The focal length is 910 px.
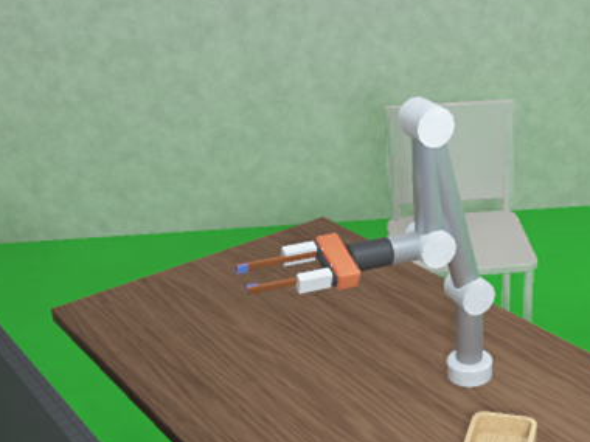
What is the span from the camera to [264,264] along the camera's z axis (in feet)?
4.180

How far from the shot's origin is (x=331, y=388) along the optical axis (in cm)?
146.7

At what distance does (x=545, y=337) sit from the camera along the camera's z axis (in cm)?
154.2

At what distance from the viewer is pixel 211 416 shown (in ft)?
4.698

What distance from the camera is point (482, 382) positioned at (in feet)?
4.669

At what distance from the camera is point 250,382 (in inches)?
59.40

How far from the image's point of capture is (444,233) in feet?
4.294

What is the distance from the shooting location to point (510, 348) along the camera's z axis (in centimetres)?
152.2
